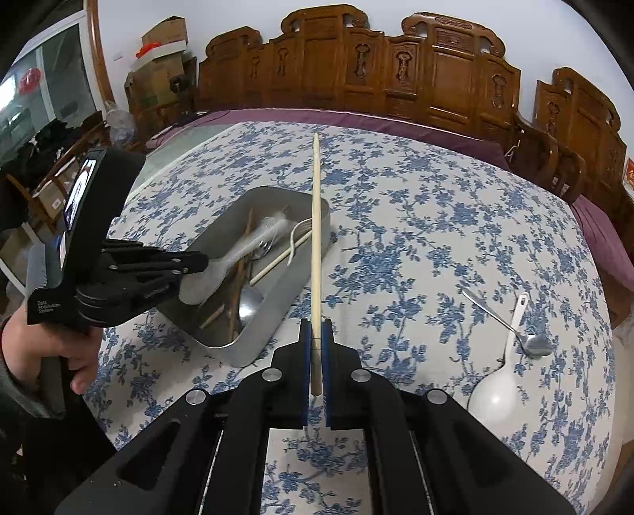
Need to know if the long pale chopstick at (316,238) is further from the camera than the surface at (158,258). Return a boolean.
False
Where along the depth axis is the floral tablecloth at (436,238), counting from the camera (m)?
Around 0.304m
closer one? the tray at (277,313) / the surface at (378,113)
The tray at (277,313)
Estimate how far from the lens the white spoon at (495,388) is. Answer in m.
Around 0.155m
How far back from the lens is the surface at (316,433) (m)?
Around 0.171m
